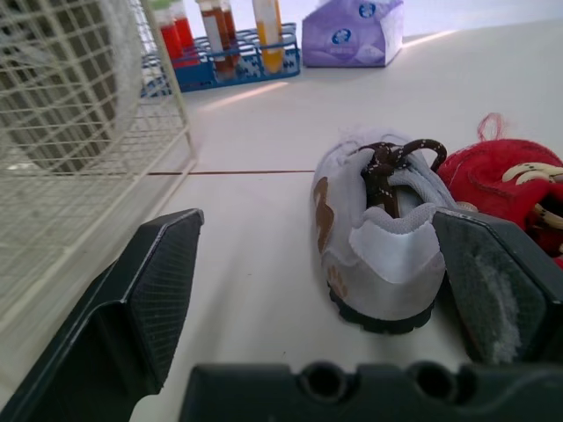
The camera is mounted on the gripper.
Determine whether the spot at (193, 47) is positioned farther from the camera than the spot at (338, 244). Reply YES or NO.
YES
Which one's nearer, the spot at (463, 165) or the spot at (265, 79)?
the spot at (463, 165)
Report the depth value at the spot at (421, 214). Measure in centimeters.
13.1 centimetres
Now find how far the spot at (338, 244) is from the spot at (463, 165). Measure in centimeters.
7.5 centimetres
Which of these two is further from the camera: the spot at (169, 79), the spot at (429, 263)?
the spot at (169, 79)
How far does the spot at (265, 79) sit from the spot at (421, 214)? Measure in centimeters.
41.0 centimetres
Roughly how far is the spot at (169, 79) from the spot at (429, 263) in the actual scene? Measure in centimeters.
26.0 centimetres
